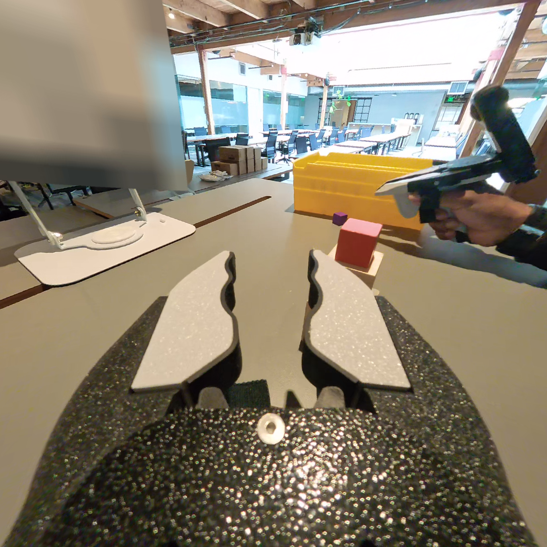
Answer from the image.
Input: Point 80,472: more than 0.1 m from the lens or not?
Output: no
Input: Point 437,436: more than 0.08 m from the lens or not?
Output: no
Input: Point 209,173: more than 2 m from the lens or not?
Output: yes
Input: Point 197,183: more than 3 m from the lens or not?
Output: no
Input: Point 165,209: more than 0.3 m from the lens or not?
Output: yes
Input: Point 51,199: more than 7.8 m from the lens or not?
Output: no
